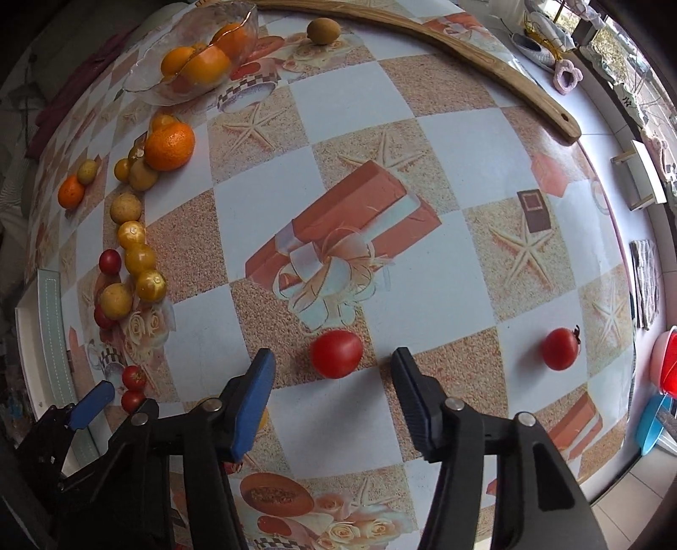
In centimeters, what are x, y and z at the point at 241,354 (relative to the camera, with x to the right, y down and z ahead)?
(-5.1, 3.7, 13.7)

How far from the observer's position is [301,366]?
0.132 metres

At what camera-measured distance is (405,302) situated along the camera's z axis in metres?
0.125

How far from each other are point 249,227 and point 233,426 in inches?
4.18

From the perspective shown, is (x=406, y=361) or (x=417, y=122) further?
(x=417, y=122)

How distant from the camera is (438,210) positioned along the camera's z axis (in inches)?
4.88

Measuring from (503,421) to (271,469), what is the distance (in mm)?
136

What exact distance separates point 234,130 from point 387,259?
134mm

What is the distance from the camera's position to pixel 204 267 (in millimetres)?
143

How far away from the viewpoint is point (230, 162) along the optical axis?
0.473 ft

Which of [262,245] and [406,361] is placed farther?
[262,245]

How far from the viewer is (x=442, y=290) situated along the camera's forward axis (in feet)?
0.403

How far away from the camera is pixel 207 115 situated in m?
0.151

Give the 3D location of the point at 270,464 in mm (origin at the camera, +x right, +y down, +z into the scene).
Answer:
(-39, 110, 132)

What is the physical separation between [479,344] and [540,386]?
5.4 cm

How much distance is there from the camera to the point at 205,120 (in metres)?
0.151
